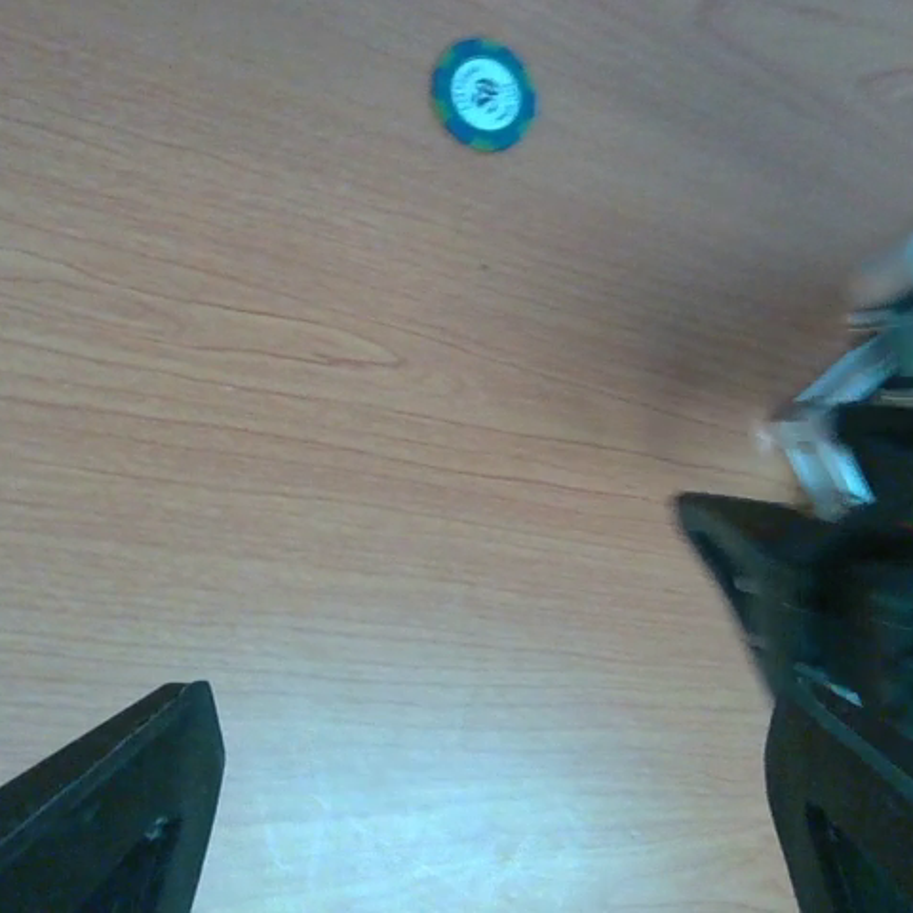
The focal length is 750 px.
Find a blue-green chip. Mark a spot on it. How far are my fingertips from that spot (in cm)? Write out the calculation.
Where the fingertips would meet: at (494, 728), depth: about 9.5 cm
Blue-green chip: at (485, 103), depth: about 27.3 cm
Forward = object depth - fingertip depth = 27.3 - 9.5 = 17.8 cm
Right of the fingertips: about -0.2 cm
Down from the fingertips: about -16.6 cm
Total distance = sqrt(forward^2 + right^2 + down^2) = sqrt(17.8^2 + (-0.2)^2 + (-16.6)^2) = 24.3 cm
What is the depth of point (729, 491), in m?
0.322
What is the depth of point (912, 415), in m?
0.300
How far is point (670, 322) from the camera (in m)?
0.307
